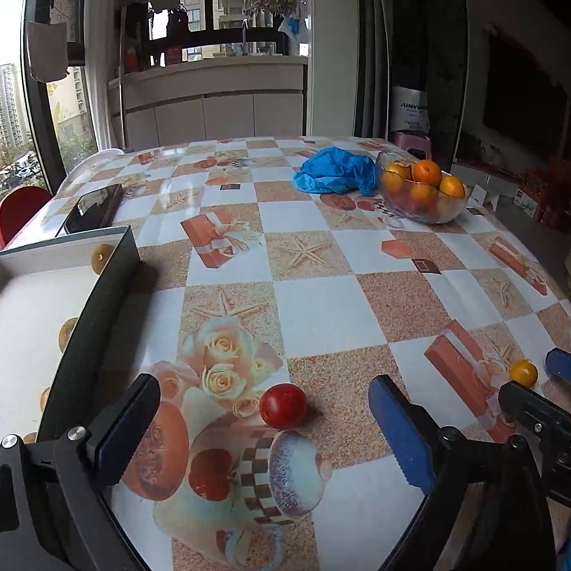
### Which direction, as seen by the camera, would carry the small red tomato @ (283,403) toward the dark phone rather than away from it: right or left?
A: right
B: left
B

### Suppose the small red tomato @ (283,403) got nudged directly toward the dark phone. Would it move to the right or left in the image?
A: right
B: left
B

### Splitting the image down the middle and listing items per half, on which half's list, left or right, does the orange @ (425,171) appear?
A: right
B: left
A

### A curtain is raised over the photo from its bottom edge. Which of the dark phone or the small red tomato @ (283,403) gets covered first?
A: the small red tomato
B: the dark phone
A

